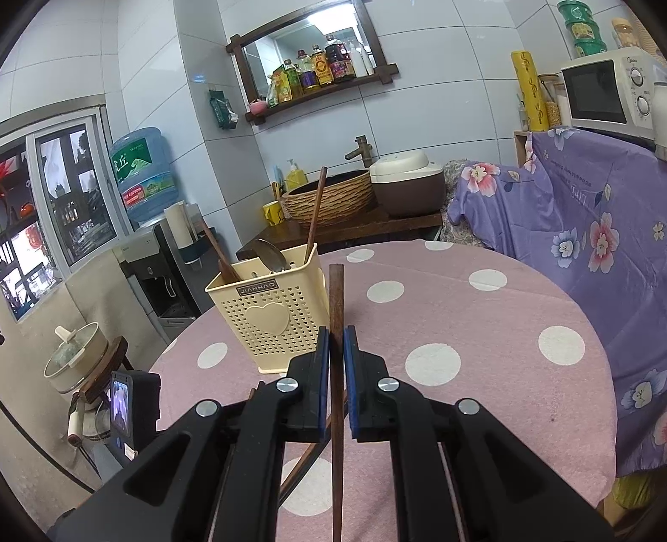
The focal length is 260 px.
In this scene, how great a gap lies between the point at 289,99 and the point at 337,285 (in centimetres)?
120.3

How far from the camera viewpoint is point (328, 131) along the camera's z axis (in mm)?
1131

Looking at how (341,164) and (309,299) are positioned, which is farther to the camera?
(341,164)

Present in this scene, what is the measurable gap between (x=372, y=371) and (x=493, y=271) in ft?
1.403

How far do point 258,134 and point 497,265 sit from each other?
1275 millimetres

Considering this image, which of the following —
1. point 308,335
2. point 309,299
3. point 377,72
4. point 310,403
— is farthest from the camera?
point 377,72

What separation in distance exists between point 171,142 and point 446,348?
4.114ft

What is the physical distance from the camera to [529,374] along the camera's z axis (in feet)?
0.711

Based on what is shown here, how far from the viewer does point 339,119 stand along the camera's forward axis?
1.091 metres

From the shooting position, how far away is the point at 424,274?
47.8 cm

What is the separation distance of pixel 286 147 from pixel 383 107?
1.722 feet

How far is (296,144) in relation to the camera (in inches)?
47.07

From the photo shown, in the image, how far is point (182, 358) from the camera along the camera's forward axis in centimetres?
44.8

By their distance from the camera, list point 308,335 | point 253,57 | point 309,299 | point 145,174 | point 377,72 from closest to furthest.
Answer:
1. point 309,299
2. point 308,335
3. point 145,174
4. point 377,72
5. point 253,57

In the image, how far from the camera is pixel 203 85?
0.839 m

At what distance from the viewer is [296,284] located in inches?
11.07

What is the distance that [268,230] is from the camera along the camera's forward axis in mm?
1181

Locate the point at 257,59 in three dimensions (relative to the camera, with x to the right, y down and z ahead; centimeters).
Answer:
(-40.2, -110.9, 99.7)

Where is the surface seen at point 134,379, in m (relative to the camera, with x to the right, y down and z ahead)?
(-0.158, 0.087, 0.149)

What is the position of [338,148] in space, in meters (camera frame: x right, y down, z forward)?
(0.024, -0.589, 1.164)

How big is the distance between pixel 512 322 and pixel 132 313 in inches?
53.17

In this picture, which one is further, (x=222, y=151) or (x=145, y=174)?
(x=222, y=151)
